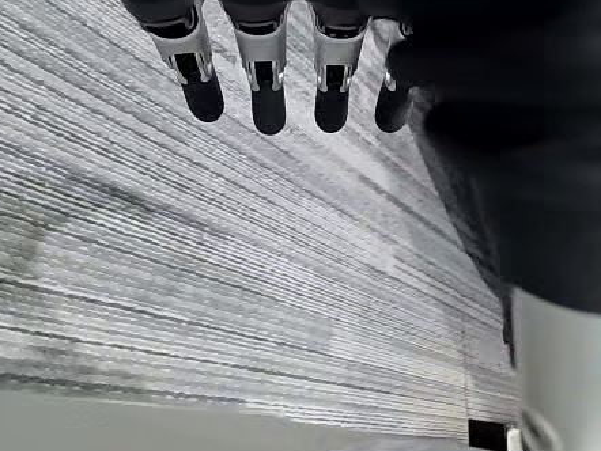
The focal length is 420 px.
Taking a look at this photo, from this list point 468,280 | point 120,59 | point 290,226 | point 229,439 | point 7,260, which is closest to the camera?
point 229,439

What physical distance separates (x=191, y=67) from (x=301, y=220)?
0.331 metres

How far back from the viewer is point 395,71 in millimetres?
68

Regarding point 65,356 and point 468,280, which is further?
point 468,280

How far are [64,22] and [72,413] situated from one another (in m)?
0.294

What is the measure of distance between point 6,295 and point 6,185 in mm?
69

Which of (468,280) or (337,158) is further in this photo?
(468,280)

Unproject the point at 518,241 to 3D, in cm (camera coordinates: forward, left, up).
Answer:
(6.2, -3.1, -0.2)

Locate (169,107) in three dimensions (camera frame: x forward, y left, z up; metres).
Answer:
(0.370, 0.116, 0.104)

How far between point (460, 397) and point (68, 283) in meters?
0.609

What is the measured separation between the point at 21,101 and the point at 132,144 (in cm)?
8.0

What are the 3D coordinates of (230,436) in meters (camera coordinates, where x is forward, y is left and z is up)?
(0.150, 0.024, -0.073)

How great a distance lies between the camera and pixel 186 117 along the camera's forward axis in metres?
0.384

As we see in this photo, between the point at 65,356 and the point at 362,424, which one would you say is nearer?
the point at 65,356

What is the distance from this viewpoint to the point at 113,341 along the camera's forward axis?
11.79 inches

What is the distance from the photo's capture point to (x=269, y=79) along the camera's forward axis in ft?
0.541

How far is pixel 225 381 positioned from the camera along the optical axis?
0.365m

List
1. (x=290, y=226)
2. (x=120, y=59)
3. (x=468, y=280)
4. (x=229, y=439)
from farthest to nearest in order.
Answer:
(x=468, y=280) > (x=290, y=226) > (x=120, y=59) > (x=229, y=439)

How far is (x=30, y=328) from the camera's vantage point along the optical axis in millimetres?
262

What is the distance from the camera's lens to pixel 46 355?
267 millimetres

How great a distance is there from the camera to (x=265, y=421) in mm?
188

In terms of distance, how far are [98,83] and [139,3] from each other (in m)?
0.271

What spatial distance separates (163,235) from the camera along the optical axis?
0.344 metres
